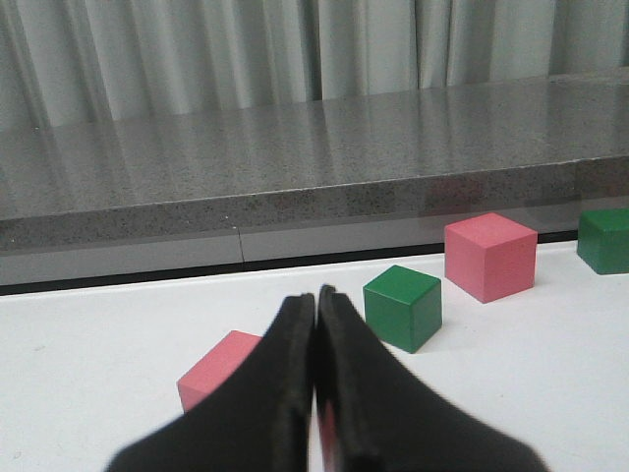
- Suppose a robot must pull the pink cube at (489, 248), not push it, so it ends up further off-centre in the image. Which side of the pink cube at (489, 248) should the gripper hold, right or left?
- Right
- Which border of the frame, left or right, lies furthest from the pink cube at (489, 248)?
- Left
